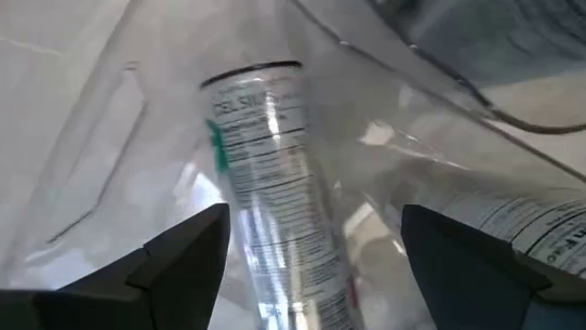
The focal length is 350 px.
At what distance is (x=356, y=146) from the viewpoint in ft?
0.70

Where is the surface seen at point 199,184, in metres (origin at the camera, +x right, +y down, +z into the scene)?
(-0.059, 0.012, 0.220)

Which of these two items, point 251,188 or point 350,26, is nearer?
point 251,188

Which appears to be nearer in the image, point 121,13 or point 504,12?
point 504,12

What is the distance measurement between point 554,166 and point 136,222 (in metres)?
0.26

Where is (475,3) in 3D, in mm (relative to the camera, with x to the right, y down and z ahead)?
(57, -50, 108)

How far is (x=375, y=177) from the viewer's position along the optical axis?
0.706ft

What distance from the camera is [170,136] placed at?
0.22 metres

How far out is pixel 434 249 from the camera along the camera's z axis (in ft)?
0.29

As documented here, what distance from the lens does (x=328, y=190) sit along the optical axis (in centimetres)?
21.7

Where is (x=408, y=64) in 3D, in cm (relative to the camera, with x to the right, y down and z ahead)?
(6.8, -5.9, 20.6)

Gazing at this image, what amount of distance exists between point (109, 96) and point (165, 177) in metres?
0.06

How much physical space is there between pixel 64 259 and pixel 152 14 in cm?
16.8

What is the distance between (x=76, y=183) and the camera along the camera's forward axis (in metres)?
0.22

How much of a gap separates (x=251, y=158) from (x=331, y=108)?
7.3 cm

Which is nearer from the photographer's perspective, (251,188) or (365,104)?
(251,188)

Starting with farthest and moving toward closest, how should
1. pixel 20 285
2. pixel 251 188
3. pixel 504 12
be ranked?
1. pixel 20 285
2. pixel 251 188
3. pixel 504 12

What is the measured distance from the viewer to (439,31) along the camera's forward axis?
5.44 inches

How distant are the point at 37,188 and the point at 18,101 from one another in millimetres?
57

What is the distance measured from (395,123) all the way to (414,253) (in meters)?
0.13

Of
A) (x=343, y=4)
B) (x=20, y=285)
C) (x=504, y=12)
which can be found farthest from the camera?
(x=20, y=285)

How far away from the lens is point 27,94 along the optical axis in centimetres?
21.8

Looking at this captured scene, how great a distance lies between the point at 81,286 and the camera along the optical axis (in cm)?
5.9
